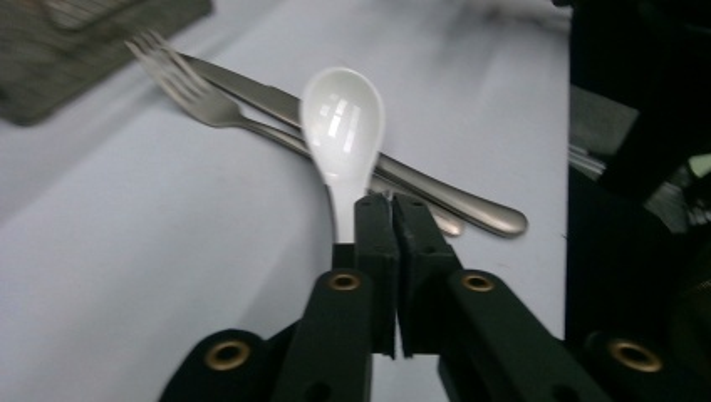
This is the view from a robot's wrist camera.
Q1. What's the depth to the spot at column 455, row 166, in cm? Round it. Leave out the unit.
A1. 21

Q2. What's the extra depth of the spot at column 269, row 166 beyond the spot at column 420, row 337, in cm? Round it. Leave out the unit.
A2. 11

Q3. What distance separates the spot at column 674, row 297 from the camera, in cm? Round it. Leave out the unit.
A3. 20

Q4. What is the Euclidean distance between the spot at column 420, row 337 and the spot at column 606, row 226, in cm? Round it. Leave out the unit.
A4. 31

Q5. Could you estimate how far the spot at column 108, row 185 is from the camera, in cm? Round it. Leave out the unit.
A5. 16

